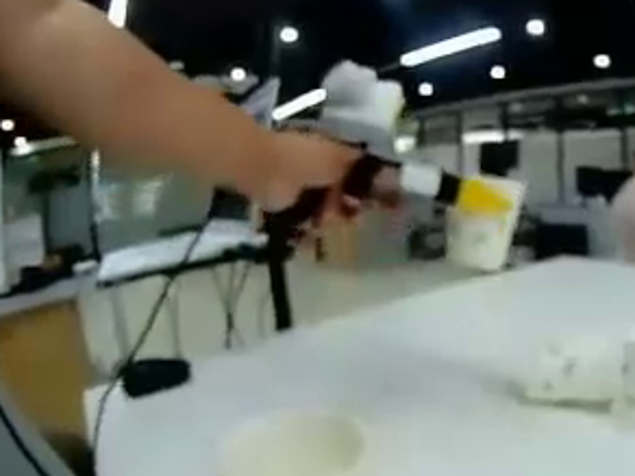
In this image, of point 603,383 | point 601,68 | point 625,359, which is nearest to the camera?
point 625,359

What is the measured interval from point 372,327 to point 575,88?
202.06 inches

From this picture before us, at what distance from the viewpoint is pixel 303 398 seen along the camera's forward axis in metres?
0.479

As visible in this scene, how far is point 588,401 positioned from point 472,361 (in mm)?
174

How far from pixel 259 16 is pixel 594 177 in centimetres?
470.3

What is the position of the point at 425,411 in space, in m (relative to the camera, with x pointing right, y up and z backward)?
(0.098, -0.166, -0.410)

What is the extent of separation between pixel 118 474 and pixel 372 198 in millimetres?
342

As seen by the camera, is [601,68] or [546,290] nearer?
[546,290]

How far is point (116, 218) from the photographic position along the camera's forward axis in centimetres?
541.5

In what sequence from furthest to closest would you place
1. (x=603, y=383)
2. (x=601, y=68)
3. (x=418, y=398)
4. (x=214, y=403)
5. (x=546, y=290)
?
(x=601, y=68), (x=546, y=290), (x=214, y=403), (x=418, y=398), (x=603, y=383)

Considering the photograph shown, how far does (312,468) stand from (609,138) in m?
5.287

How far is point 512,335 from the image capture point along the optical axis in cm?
59.0

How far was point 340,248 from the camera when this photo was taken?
211.40 inches

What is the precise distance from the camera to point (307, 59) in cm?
545.5

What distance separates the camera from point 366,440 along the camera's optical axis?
19.8 cm

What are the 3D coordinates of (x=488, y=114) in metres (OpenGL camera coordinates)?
(1.913, 1.508, -5.050)

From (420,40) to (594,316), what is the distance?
4.949 m

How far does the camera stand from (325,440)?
223 mm

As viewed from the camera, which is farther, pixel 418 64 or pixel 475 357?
pixel 418 64

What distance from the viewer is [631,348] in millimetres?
300

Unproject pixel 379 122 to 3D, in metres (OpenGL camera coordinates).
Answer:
(0.049, 0.099, -0.388)

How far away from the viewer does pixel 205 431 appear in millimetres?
426
